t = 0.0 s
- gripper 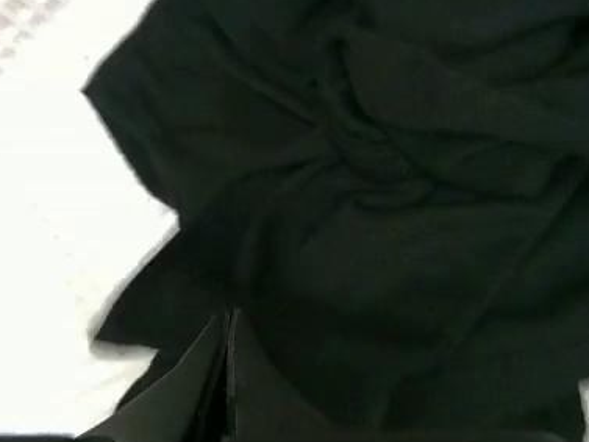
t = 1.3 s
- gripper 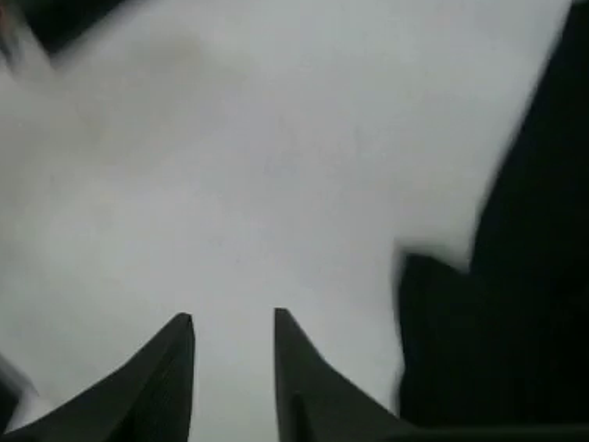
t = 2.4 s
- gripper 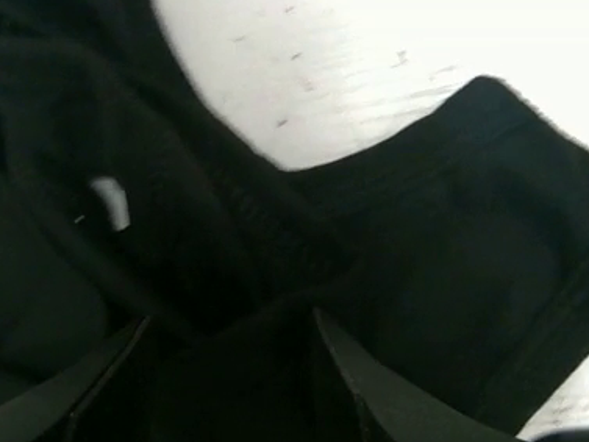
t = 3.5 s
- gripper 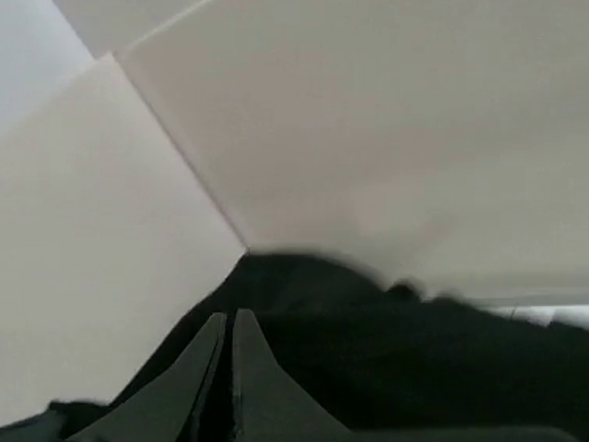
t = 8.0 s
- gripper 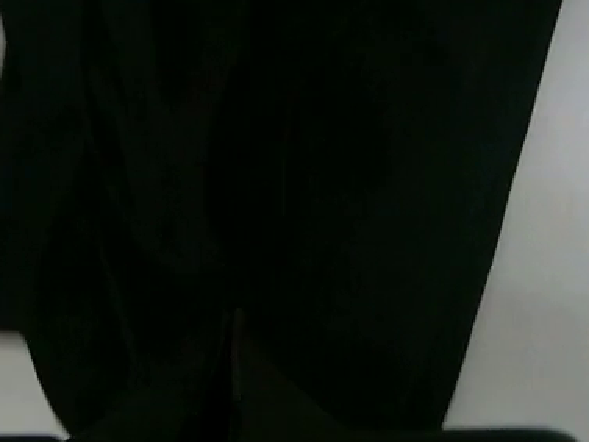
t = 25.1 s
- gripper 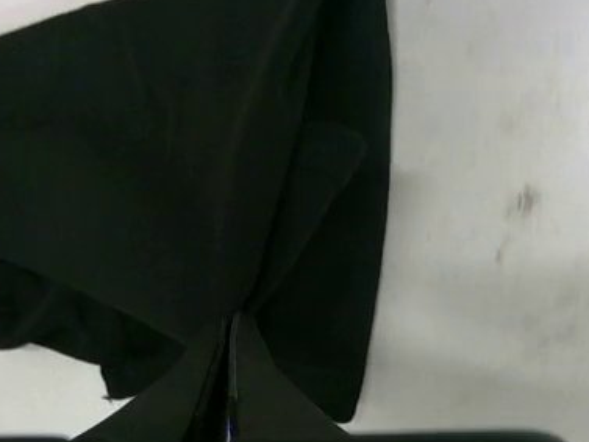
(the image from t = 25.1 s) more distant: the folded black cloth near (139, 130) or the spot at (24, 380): The spot at (24, 380).
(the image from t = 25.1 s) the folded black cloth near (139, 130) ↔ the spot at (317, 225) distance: 98 mm.
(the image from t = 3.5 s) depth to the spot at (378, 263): 1018 mm.
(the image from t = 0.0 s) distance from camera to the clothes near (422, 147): 180 mm.
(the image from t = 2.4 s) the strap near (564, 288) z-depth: 146 mm.
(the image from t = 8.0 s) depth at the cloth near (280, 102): 257 mm.
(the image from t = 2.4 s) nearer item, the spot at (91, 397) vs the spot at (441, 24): The spot at (91, 397).
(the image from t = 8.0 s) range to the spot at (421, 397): 232 mm.
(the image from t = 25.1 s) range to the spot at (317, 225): 220 mm.
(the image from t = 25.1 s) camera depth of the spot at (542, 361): 194 mm.
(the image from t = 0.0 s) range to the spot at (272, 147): 224 mm.
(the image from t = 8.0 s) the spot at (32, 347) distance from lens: 319 mm.
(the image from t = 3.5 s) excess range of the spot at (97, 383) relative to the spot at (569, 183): 151 mm.
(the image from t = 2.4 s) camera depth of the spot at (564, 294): 146 mm.
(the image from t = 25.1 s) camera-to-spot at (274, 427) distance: 81 mm.
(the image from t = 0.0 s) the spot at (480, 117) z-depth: 166 mm.
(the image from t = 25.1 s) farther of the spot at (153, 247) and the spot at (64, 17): The spot at (64, 17).
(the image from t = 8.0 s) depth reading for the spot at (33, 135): 318 mm.
